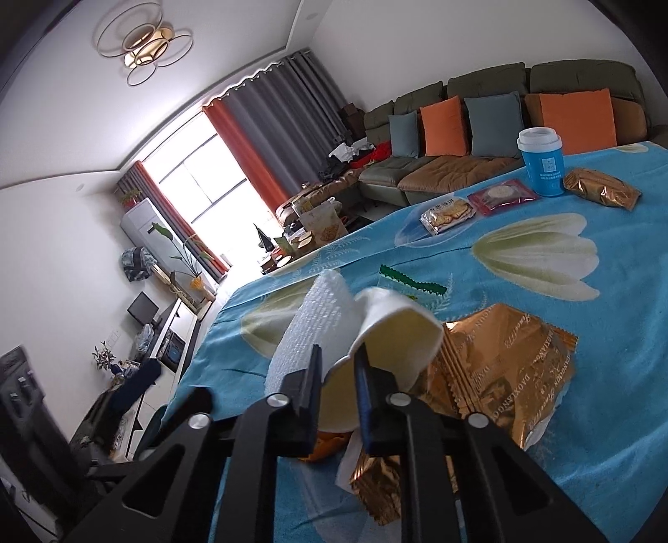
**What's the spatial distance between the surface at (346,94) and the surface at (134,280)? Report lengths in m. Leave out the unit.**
3.92

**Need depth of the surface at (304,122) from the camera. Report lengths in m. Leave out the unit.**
3.22

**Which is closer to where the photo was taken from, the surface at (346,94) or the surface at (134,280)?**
surface at (134,280)

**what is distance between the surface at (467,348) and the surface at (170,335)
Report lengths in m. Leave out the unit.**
2.69

